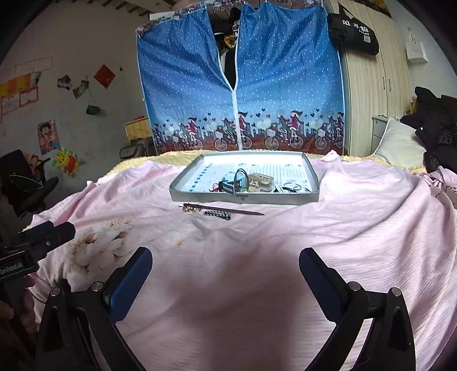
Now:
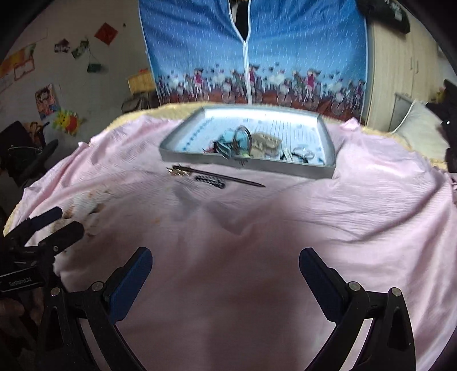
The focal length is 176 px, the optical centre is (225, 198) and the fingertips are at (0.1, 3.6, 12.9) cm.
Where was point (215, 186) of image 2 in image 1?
[222, 218]
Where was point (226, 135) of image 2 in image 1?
[227, 176]
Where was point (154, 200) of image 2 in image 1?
[173, 228]
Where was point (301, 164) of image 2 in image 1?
[291, 193]
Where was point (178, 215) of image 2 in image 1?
[198, 237]
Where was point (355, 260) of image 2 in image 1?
[344, 255]
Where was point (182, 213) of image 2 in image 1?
[201, 235]
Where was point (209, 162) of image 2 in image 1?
[214, 200]
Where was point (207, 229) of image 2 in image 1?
[223, 245]
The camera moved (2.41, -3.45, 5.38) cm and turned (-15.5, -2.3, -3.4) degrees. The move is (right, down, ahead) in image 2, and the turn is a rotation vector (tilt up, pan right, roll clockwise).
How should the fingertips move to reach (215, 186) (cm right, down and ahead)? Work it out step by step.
In image 1: (222, 218)
Lens distortion: small
With the camera's turn undone = (222, 218) rotated by (15.5, 2.3, 3.4) degrees = (229, 170)
Shift in y = 170 - 186 = -16 px
Pixels from centre = 170 - 198 = -28 px
Depth = (focal length * move down - pixels from centre * move ahead) / shift = (176 * (-3.45) - (-28) * 5.38) / (-16) = (-607.2 - (-150.64)) / (-16) = -456.56 / (-16) = 28.5 cm
Right of the camera = (x - centre x) * depth / focal length = (215 - 225) * 28.5 / 176 = -1.6 cm
Down from the camera = (y - centre y) * depth / focal length = (186 - 198) * 28.5 / 176 = -1.9 cm
Offset = (right, down, depth) - fingertips = (-1.6, -1.9, 28.5) - (0.1, 3.6, 12.9) = (-1.7, -5.5, 15.6) cm
Between the fingers? no
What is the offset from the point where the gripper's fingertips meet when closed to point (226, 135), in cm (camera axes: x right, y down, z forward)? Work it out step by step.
In image 1: (227, 176)
Lens distortion: small
With the camera's turn undone = (227, 176) rotated by (15.5, 2.3, 3.4) degrees = (237, 125)
Shift in x = 237 - 226 = 11 px
Pixels from centre = 237 - 225 = 12 px
Depth = (focal length * move right - pixels from centre * move ahead) / shift = (176 * 2.41 - 12 * 5.38) / 11 = (424.16 - 64.56) / 11 = 359.6 / 11 = 32.7 cm
Right of the camera ~ 0.1 cm
Down from the camera ~ -12.4 cm
Offset = (right, down, depth) - fingertips = (0.1, -12.4, 32.7) - (0.1, 3.6, 12.9) = (0.0, -16.0, 19.8) cm
Between the fingers? no
